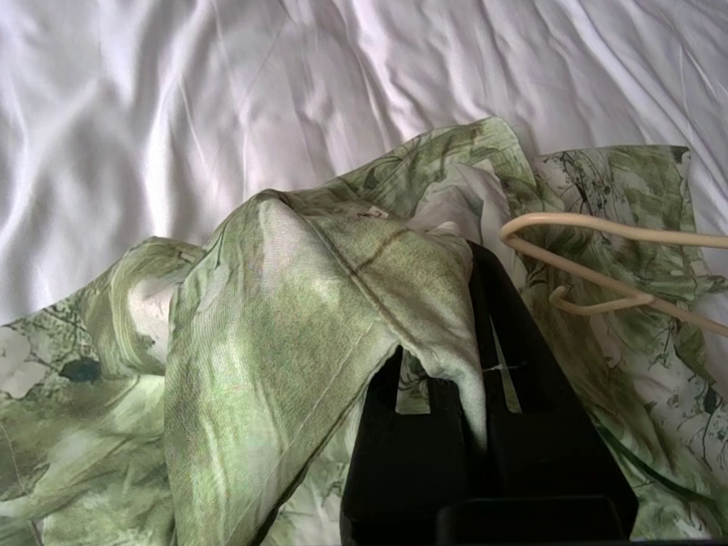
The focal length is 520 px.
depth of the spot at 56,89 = 33.4 cm.
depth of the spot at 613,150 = 43.3 cm.
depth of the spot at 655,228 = 43.8 cm.
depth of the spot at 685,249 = 44.3 cm.
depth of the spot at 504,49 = 44.3 cm.
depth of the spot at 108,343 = 26.1 cm.
